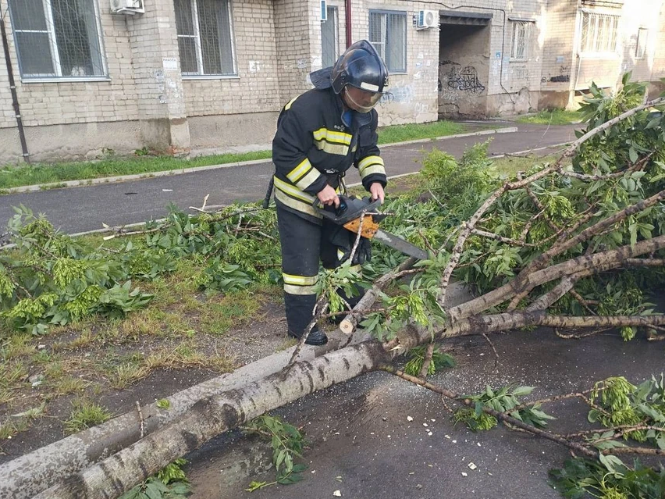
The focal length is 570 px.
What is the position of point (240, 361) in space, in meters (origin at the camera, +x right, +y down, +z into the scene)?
(-0.57, 0.70, 3.53)

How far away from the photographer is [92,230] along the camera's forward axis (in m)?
6.12

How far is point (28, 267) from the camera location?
4092 mm

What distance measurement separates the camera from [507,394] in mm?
2976

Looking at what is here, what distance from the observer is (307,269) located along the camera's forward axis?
3.68 metres

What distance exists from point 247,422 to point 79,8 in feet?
35.0

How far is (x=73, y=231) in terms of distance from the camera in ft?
20.5

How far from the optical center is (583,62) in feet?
69.8

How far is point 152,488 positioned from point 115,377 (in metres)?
1.06

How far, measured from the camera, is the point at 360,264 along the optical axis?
3.95 metres

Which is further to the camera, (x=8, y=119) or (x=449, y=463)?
(x=8, y=119)

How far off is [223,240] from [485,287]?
7.53 feet

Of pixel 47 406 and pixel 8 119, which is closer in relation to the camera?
pixel 47 406

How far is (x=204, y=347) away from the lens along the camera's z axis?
3.70m

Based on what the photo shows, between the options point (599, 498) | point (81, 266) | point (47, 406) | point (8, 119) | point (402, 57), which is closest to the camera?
point (599, 498)

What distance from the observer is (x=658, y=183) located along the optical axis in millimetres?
4089

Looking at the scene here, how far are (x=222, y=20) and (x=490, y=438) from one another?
12015mm

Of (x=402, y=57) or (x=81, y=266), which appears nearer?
(x=81, y=266)

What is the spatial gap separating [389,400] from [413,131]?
41.5 feet

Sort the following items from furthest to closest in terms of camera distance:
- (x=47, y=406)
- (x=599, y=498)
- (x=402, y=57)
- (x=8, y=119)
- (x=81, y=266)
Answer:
(x=402, y=57) → (x=8, y=119) → (x=81, y=266) → (x=47, y=406) → (x=599, y=498)

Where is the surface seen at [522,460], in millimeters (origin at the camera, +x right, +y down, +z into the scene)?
(916, 1015, 2715)

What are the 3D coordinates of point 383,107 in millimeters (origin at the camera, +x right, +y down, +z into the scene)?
(1448, -4019, 16011)

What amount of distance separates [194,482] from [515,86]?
2042cm
